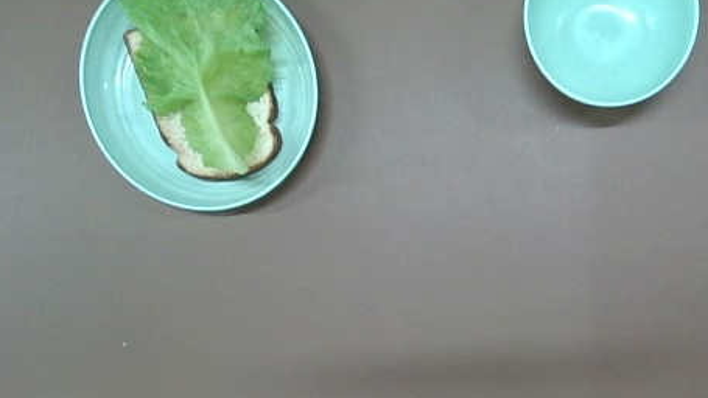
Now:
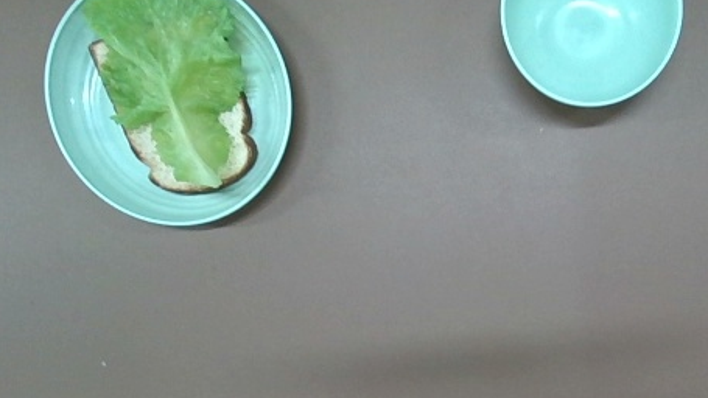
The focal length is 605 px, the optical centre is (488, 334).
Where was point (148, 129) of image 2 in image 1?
[177, 116]
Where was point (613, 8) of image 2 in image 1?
[632, 13]
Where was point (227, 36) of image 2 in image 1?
[258, 28]
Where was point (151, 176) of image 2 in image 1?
[178, 162]
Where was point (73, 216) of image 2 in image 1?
[101, 199]
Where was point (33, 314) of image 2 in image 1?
[57, 293]
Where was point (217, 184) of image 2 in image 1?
[243, 171]
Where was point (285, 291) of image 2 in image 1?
[304, 277]
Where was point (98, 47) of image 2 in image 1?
[133, 35]
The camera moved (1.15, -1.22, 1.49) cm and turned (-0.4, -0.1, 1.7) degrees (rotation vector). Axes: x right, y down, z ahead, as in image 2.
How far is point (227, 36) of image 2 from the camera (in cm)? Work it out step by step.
Same point in image 1: (258, 28)
Lens distortion: small
Without the rotation = (258, 28) rotated by (0.4, 0.1, -1.7) degrees = (249, 30)
Parallax in x = 249 - 227 = 22 px
Pixels from centre = 249 - 488 = -239 px
Depth = (focal length · move right - pixels from centre · move ahead) / parallax = (605 · 1.15 - (-239) · 1.49) / 22 = (695.75 - (-356.11)) / 22 = 1051.86 / 22 = 47.8 cm
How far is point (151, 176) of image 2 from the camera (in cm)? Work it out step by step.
Same point in image 1: (178, 162)
Lens distortion: small
Without the rotation = (178, 162) rotated by (0.4, 0.1, -1.7) degrees = (174, 167)
Parallax in x = 174 - 151 = 23 px
Pixels from centre = 174 - 488 = -314 px
Depth = (focal length · move right - pixels from centre · move ahead) / parallax = (605 · 1.15 - (-314) · 1.49) / 23 = (695.75 - (-467.86)) / 23 = 1163.61 / 23 = 50.6 cm
